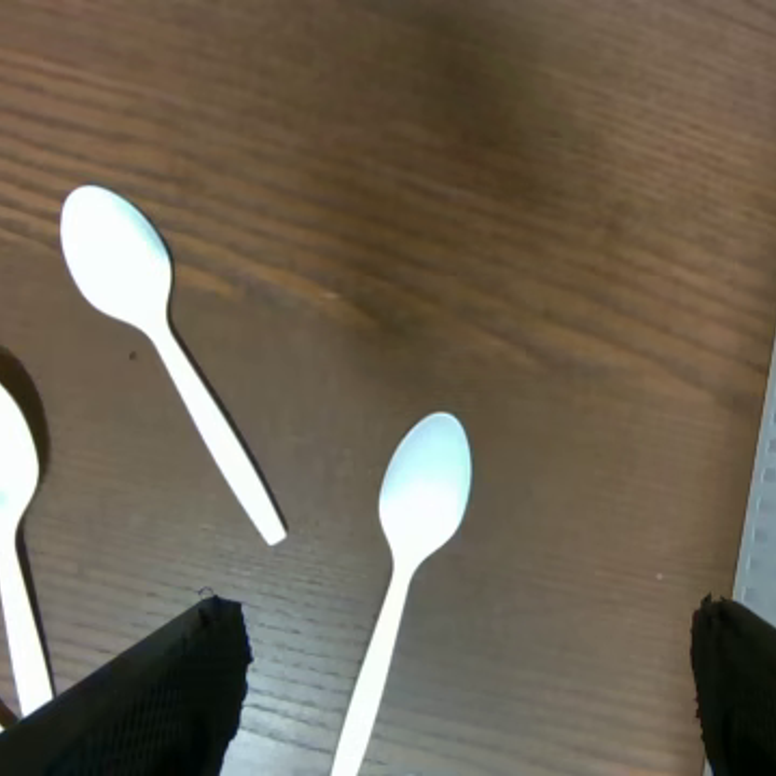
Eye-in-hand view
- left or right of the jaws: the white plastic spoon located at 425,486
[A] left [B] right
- A
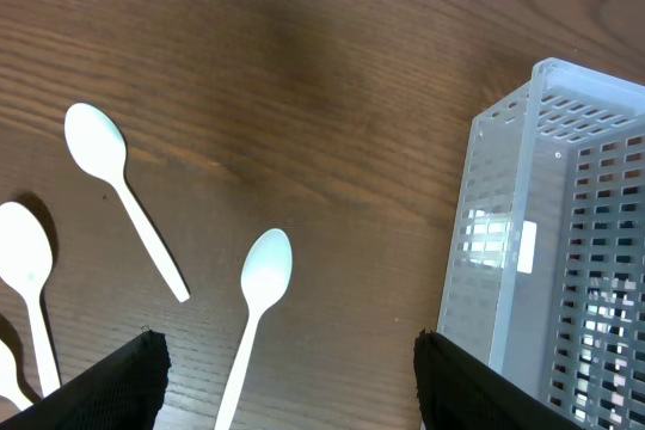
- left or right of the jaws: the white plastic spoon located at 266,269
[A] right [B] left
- B
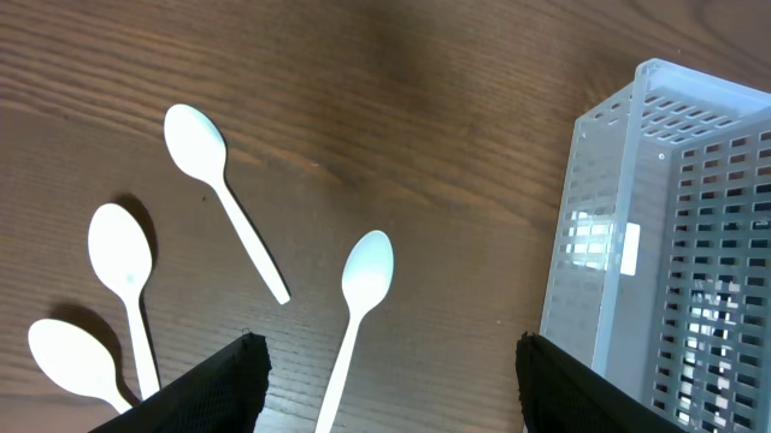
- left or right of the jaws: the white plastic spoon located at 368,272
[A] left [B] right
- A
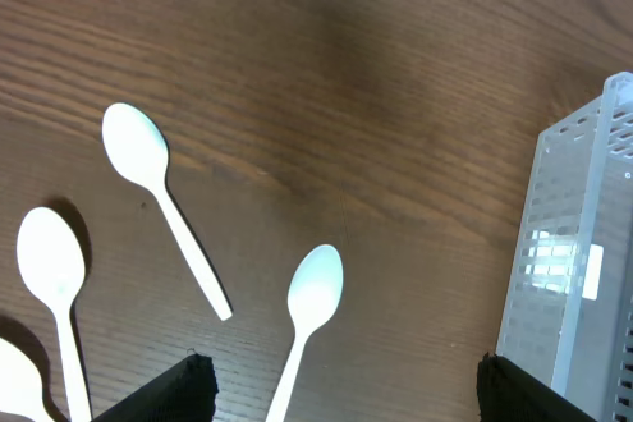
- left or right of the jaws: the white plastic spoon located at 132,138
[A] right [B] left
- B
